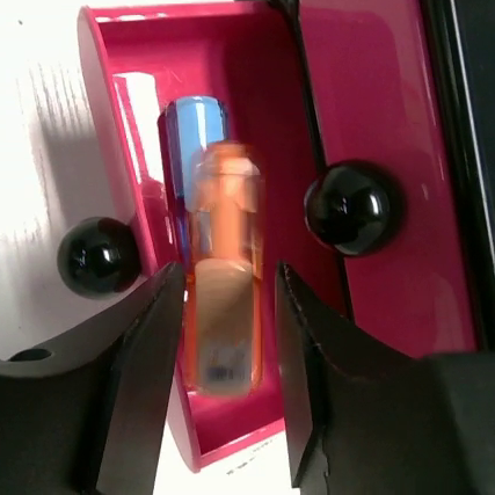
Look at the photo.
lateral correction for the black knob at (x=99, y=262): 0.04 m left
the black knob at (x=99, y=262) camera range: 0.16 m
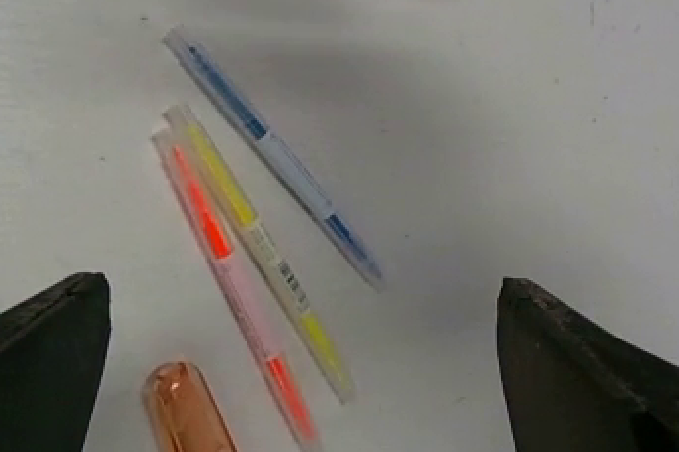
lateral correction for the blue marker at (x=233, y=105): 0.03 m left
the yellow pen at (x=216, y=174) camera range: 0.29 m
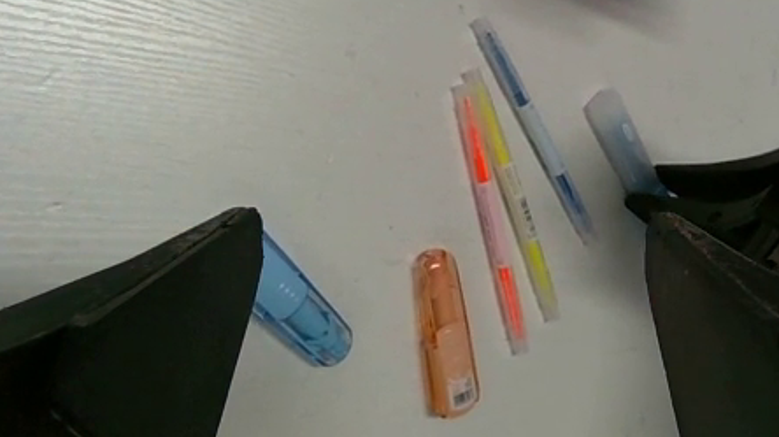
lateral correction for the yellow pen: 0.02 m right
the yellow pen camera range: 0.37 m
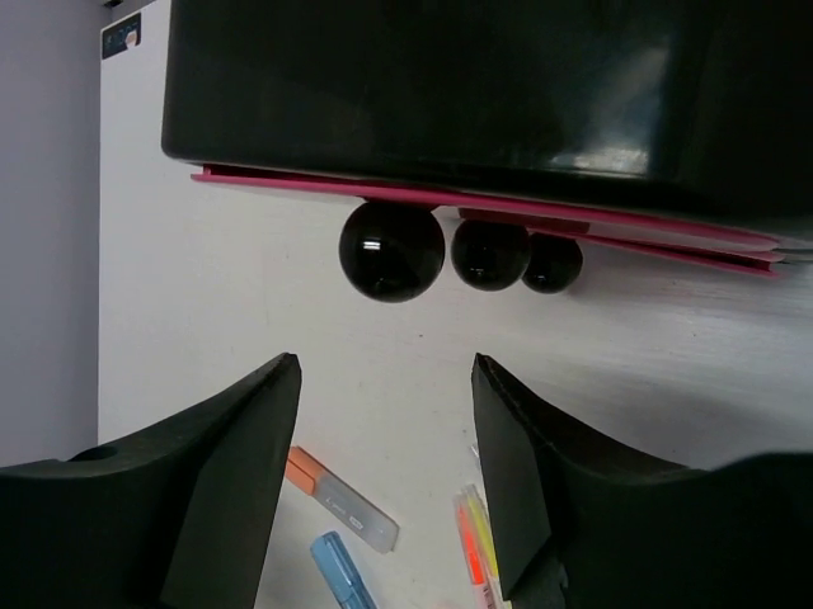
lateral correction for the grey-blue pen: 0.05 m left
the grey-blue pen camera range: 0.38 m
